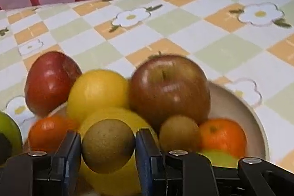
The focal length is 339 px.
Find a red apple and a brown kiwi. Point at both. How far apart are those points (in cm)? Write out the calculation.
Red apple: at (169, 94), depth: about 22.7 cm
Brown kiwi: at (108, 144), depth: about 12.9 cm
Difference in the image plane: about 4.3 cm
Depth difference = 22.7 - 12.9 = 9.8 cm
Distance = sqrt(difference in the image plane^2 + depth difference^2) = sqrt(4.3^2 + 9.8^2) = 10.7 cm
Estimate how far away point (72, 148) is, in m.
0.12
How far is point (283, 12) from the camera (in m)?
0.36
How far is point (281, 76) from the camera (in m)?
0.28
